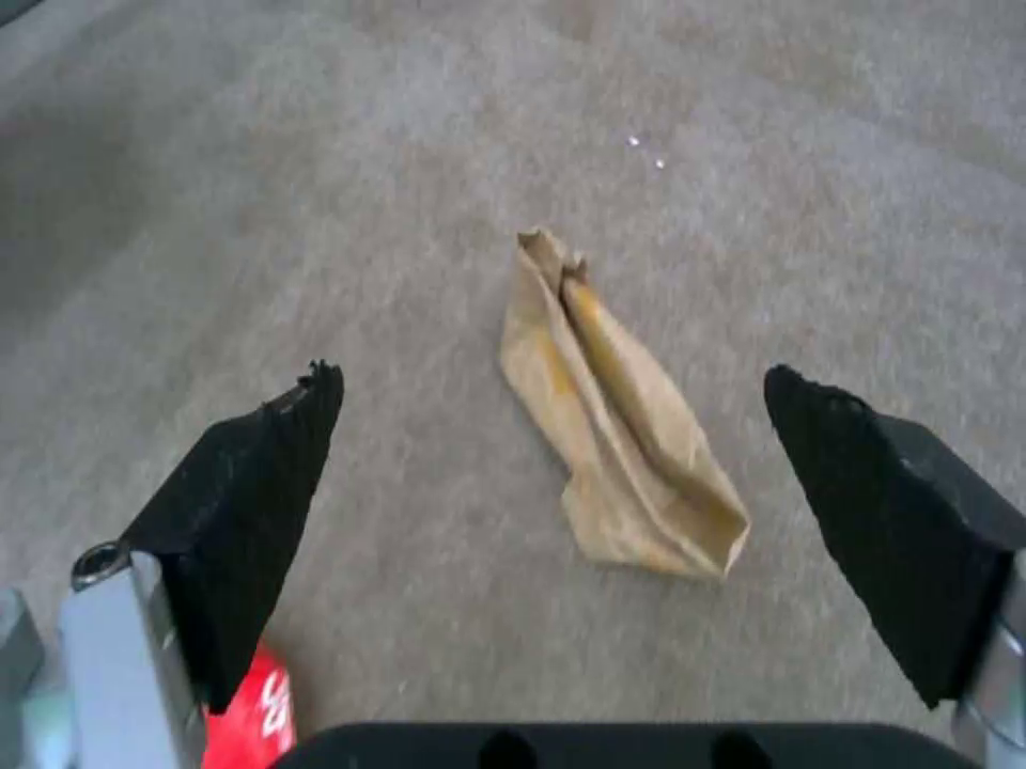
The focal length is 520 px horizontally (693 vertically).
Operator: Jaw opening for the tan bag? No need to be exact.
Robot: 79 mm.
